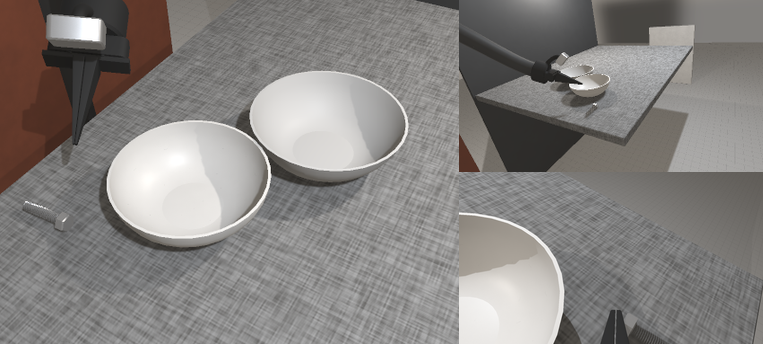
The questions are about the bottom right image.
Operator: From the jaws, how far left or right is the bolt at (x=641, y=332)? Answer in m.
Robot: 0.020 m to the right
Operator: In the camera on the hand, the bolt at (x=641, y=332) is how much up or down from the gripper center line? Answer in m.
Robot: 0.065 m down
